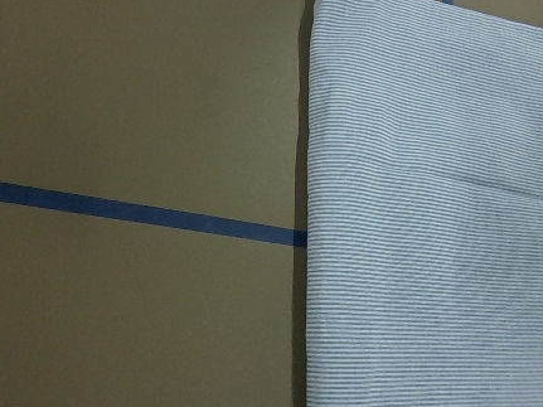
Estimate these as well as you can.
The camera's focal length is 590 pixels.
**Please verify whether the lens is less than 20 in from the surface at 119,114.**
yes

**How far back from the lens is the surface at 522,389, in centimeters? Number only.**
37.2

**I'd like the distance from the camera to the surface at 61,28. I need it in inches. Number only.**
12.9

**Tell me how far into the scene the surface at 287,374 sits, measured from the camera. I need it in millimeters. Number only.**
332

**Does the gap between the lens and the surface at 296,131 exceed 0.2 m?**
yes

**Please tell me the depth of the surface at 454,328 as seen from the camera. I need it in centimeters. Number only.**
36.7

